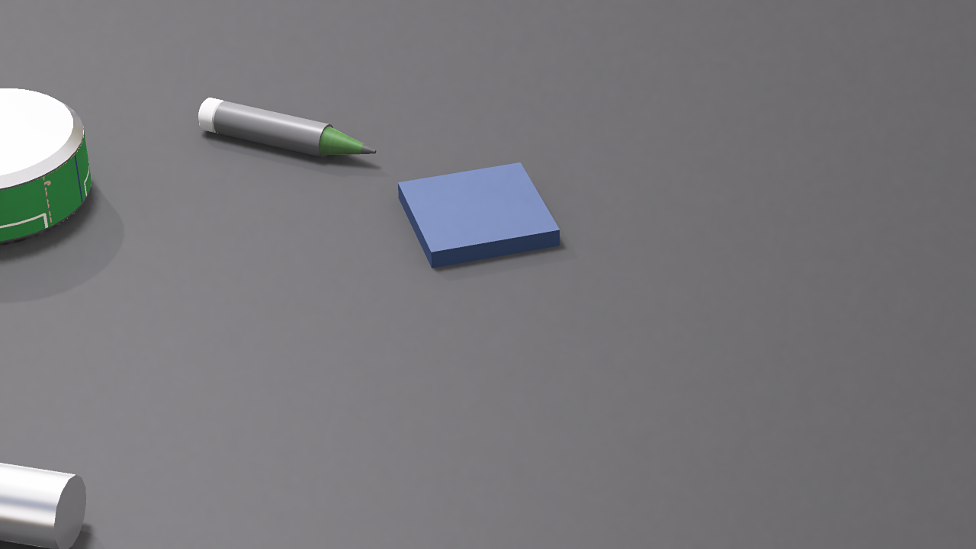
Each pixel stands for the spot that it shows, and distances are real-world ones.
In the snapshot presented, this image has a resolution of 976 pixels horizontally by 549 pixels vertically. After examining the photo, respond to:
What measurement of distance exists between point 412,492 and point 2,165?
25.1 cm

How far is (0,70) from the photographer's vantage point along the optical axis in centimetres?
97.0

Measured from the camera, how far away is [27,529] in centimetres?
67.4

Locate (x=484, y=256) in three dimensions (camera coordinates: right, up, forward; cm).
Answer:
(-0.1, 0.8, 83.1)

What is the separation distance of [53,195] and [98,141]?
7.8 cm

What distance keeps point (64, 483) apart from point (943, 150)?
1.450ft

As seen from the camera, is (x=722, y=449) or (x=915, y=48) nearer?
(x=722, y=449)

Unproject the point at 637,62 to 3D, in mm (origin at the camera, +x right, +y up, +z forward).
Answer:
(74, 106, 971)

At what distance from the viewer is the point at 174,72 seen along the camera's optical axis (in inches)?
38.09

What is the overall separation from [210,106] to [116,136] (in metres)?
0.048

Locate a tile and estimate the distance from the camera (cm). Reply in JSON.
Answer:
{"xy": [477, 215], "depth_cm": 84.4}

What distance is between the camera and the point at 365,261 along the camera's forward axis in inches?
32.72

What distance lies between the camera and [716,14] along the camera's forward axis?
1012 millimetres

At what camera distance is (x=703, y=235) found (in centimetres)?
84.5

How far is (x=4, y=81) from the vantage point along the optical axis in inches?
37.85

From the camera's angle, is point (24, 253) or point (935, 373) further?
point (24, 253)

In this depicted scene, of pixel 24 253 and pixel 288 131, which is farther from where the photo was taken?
pixel 288 131

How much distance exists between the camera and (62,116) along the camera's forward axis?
86.4 centimetres
